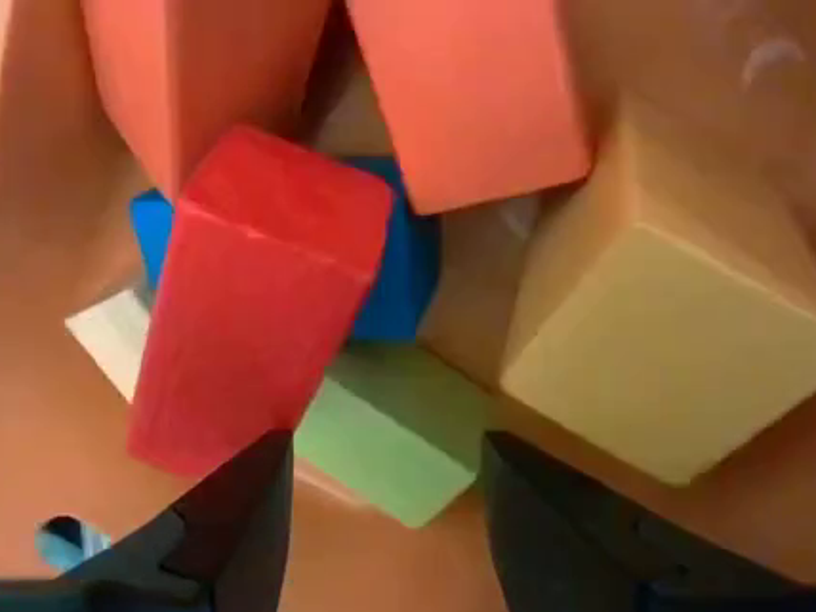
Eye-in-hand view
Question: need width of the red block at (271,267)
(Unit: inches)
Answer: 1.2 in

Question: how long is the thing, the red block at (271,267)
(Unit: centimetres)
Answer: 6.5 cm

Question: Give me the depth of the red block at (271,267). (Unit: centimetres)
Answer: 9.3 cm

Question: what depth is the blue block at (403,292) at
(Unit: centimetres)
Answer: 12.2 cm

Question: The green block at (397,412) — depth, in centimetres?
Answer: 13.4 cm

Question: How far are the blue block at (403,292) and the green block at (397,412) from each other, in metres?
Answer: 0.028 m

